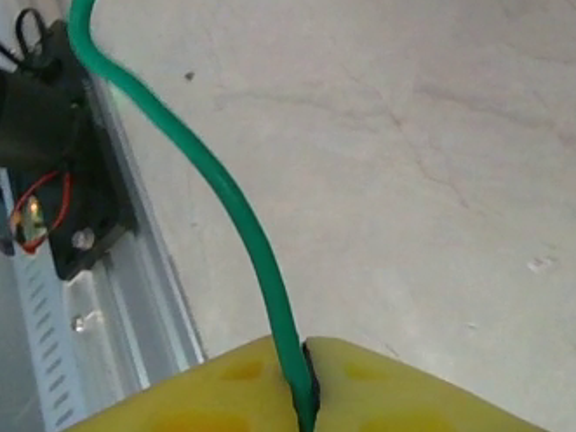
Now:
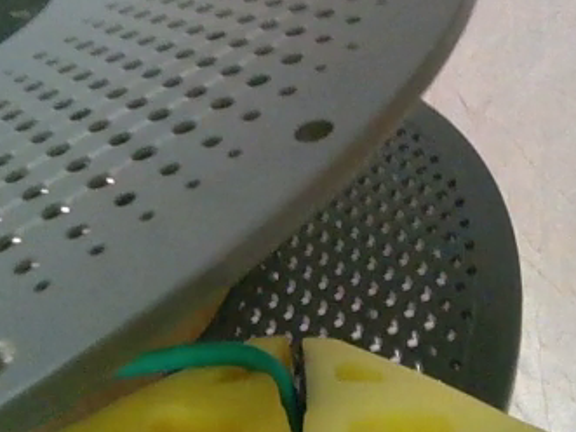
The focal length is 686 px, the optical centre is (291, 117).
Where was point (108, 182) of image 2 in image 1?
moved
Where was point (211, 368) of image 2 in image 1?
on the gripper
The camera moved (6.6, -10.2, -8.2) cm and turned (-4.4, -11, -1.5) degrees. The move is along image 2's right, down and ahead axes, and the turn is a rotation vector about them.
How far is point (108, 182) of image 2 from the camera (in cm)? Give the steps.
In image 1: it moved, so can't triangulate
Depth ≈ 7.2 cm
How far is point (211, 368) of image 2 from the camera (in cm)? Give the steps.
In image 1: it moves with the camera, so can't triangulate
Depth ≈ 8.1 cm
